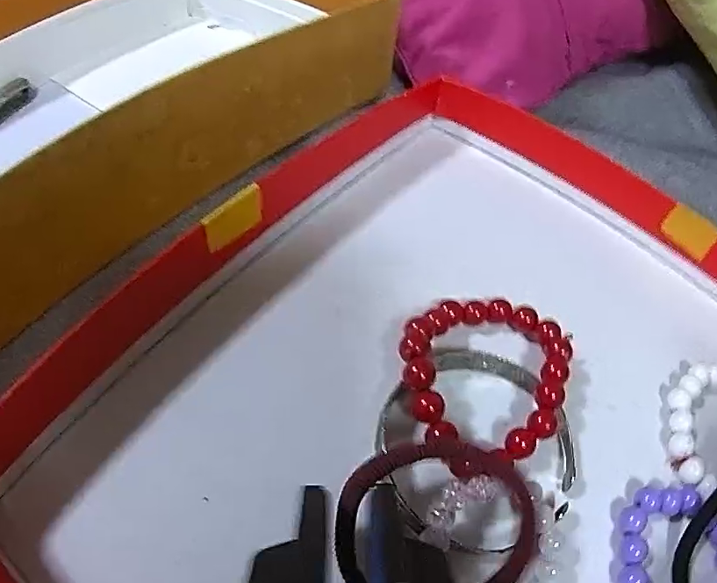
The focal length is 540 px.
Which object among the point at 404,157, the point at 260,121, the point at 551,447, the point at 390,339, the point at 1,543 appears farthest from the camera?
the point at 404,157

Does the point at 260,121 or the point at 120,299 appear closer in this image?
the point at 120,299

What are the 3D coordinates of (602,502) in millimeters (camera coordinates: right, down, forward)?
(76, 63, 145)

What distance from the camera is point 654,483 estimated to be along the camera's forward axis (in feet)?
0.492

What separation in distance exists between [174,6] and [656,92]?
1.087 feet

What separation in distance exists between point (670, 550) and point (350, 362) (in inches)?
4.78

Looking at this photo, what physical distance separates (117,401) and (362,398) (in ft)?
0.246

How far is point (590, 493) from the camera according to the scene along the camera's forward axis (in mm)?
146

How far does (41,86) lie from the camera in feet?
0.812

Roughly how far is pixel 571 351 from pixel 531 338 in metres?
0.016

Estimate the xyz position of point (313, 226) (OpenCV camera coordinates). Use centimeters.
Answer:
(-1.7, -2.4, 20.2)

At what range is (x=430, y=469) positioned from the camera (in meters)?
0.144

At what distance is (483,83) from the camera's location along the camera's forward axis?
27.3cm

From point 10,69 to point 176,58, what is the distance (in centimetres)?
9.4

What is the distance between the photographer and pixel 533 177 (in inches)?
9.54

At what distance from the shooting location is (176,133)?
0.582 feet

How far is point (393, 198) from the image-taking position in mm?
218

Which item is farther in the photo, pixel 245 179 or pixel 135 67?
pixel 135 67

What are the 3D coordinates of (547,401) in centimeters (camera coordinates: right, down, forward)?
(5.6, 3.2, 15.1)

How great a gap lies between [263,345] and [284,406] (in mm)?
22

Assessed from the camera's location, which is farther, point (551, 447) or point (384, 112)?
point (384, 112)

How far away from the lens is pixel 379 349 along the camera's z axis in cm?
17.2

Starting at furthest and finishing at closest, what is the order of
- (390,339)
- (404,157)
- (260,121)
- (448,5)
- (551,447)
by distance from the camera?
(448,5)
(404,157)
(260,121)
(390,339)
(551,447)
